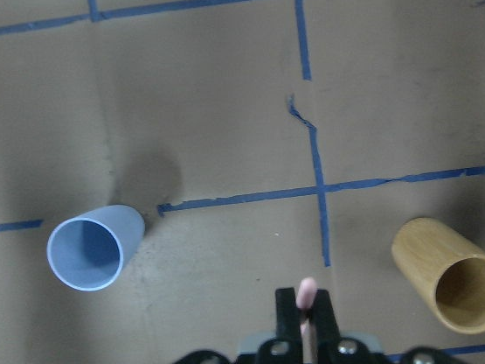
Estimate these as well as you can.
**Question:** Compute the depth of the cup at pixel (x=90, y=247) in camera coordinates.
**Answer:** The z-distance from the camera to the cup at pixel (x=90, y=247) is 47.2 centimeters.

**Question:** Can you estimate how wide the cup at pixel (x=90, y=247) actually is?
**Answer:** The real width of the cup at pixel (x=90, y=247) is roughly 10.8 centimeters.

